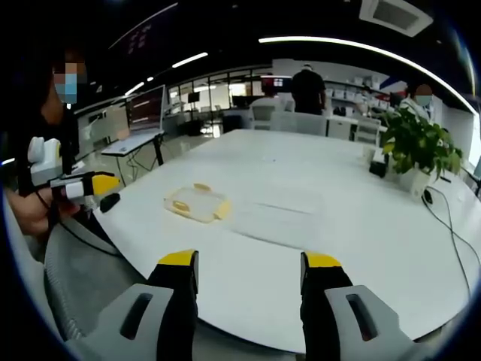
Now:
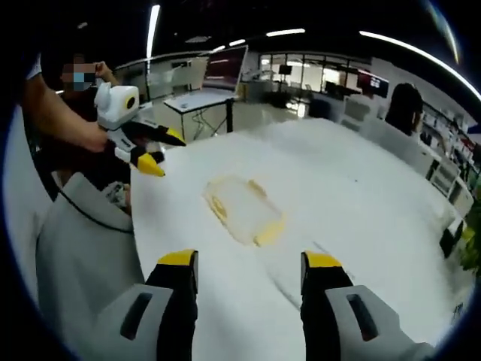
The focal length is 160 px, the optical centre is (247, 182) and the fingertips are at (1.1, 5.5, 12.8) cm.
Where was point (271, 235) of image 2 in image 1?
[226, 210]
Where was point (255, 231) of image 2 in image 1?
[213, 212]
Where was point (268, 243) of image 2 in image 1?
[227, 215]
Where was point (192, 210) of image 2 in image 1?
[161, 219]
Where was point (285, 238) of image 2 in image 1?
[237, 209]
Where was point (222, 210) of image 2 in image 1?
[185, 206]
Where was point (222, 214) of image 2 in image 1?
[185, 210]
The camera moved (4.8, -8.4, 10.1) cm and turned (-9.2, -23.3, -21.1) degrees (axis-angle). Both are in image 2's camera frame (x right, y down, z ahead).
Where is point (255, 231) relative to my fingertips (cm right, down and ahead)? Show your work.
Same point in image 1: (213, 212)
Lens distortion: small
With the camera's turn undone = (213, 212) rotated by (9.2, 23.3, 21.1) degrees = (274, 184)
Disparity in y = 184 - 231 = -47 px
Pixels from centre = 184 - 182 = 2 px
Depth = (focal length * move down - pixels from centre * move ahead) / disparity = (160 * (-8.4) - 2 * 10.1) / (-47) = (-1344 - 20.2) / (-47) = -1364.2 / (-47) = 29.0 cm
Right of the camera ~ 1.5 cm
Down from the camera ~ 9.1 cm
From the fingertips = (right, down, depth) - fingertips = (1.5, 9.1, 29.0) - (1.1, 5.5, 12.8) = (0.4, 3.6, 16.2) cm
Would closing now pinch that exact spot? no
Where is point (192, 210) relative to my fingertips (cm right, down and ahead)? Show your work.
Same point in image 1: (161, 219)
Lens distortion: too large to triangulate
Estimated depth ~ 32.0 cm
Right of the camera ~ -11.7 cm
Down from the camera ~ 5.9 cm
From the fingertips = (right, down, depth) - fingertips = (-11.7, 5.9, 32.0) - (1.1, 5.5, 12.8) = (-12.8, 0.4, 19.2) cm
Would closing now pinch that exact spot? no
